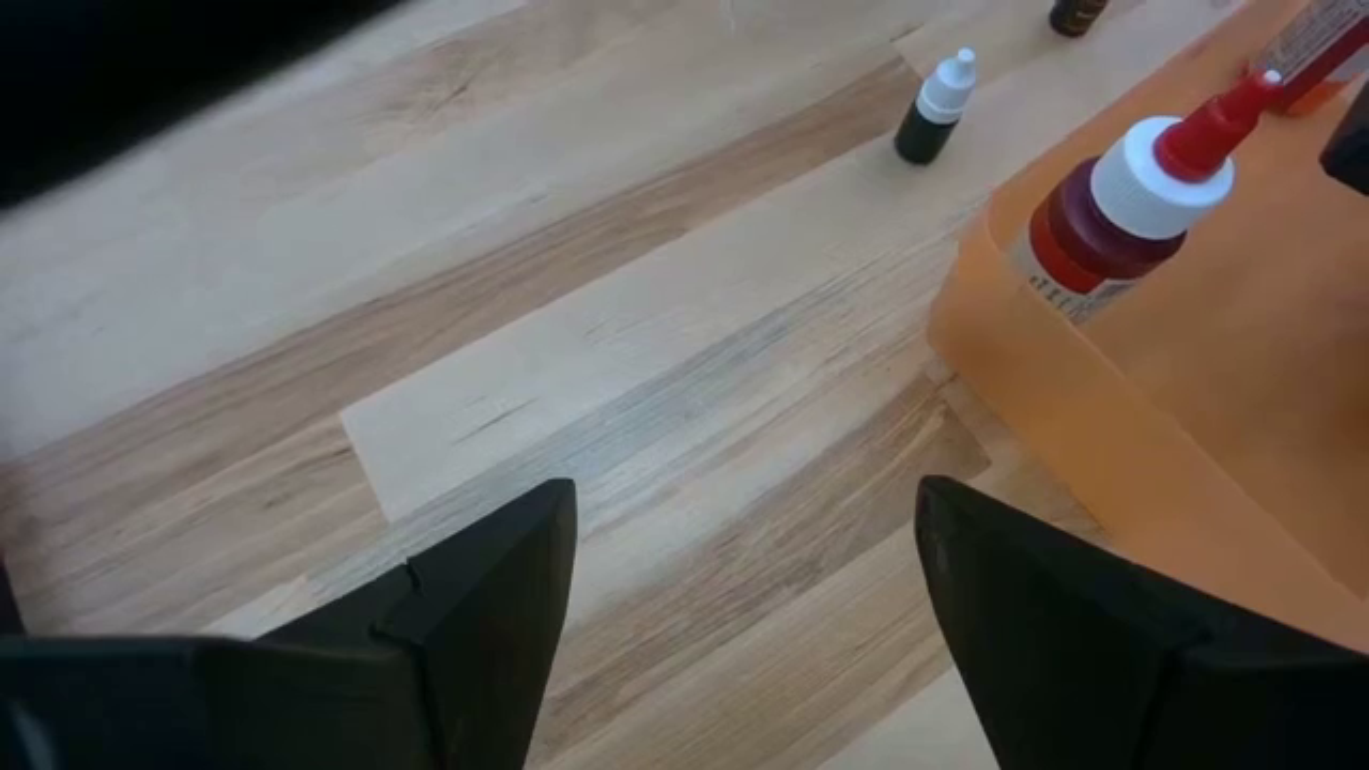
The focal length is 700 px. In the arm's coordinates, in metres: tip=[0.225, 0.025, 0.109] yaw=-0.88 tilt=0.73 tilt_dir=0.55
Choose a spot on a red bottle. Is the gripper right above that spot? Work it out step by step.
Red bottle: pixel (1115, 208)
Spot straight below the gripper: (677, 589)
Gap right in the image ≈ 0.102 m
Gap up in the image ≈ 0.084 m
Image right, in the arm's axes = (cos(yaw), sin(yaw)) = (cos(-0.88), sin(-0.88)) = (0.637, -0.771)
Image up, in the arm's axes = (-sin(yaw), cos(yaw)) = (0.771, 0.637)
Move = gap right × image right + gap up × image up = 0.102 × (0.637, -0.771) + 0.084 × (0.771, 0.637) = (0.130, -0.025) m
Goal = tip + move = (0.225, 0.025) + (0.130, -0.025) = (0.355, 0.000) m
Distance to move = √(0.130² + (-0.025)²) = 0.132 m
Lined up (within 0.02 m)? 0.132 ≥ 0.02, so no
